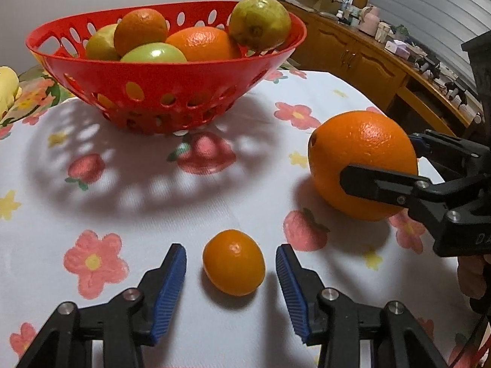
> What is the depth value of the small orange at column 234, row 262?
10.5 cm.
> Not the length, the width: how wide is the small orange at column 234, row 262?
3.0 cm.
